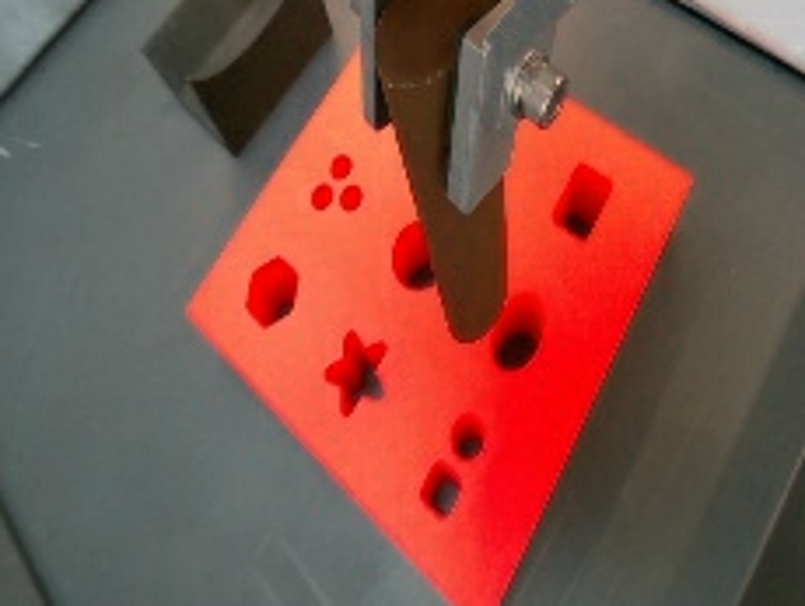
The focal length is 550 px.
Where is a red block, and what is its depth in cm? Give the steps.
Position in the image: (323, 299)
Endpoints: (240, 230), (594, 398)
Size in pixels = sqrt((594 - 240)^2 + (398 - 230)^2) = 392 px
Actual size ≈ 23.2 cm
Distance = focal length * actual size / size in pixels = 550 * 23.2 / 392 = 32.6 cm
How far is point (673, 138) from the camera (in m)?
0.39
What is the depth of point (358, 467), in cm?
30.2
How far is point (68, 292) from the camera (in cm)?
43.2
